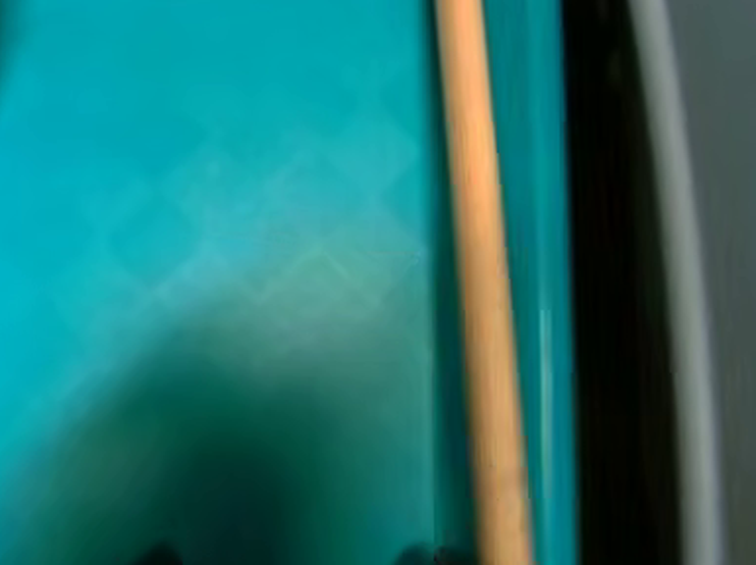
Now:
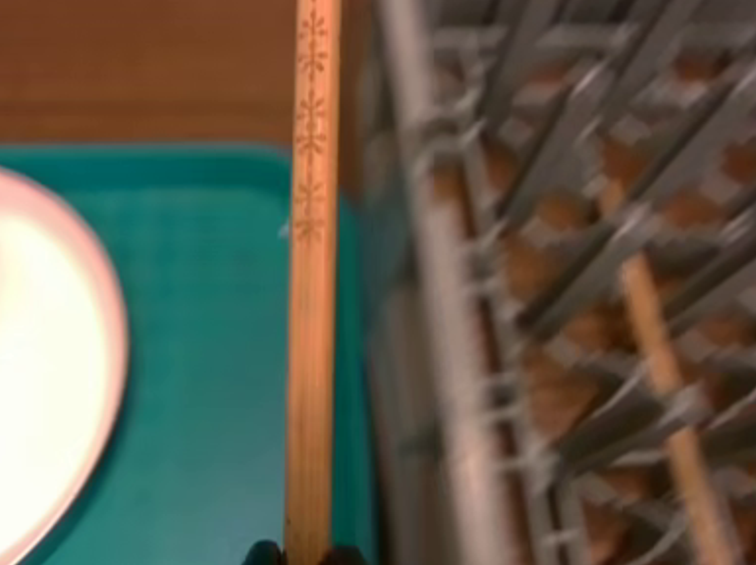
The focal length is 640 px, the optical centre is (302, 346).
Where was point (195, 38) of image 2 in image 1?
out of view
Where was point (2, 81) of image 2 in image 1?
out of view
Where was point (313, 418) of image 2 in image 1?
moved
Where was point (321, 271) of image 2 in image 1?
moved
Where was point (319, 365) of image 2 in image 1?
moved
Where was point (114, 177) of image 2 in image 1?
out of view
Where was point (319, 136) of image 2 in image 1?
moved
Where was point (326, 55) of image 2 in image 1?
moved
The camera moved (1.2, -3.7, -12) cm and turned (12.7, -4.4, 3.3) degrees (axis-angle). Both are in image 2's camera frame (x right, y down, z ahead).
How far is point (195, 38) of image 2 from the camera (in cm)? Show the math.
Same point in image 1: out of view, so can't triangulate
Depth ≈ 30.7 cm
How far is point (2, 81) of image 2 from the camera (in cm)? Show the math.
Same point in image 1: out of view, so can't triangulate
Depth ≈ 30.0 cm
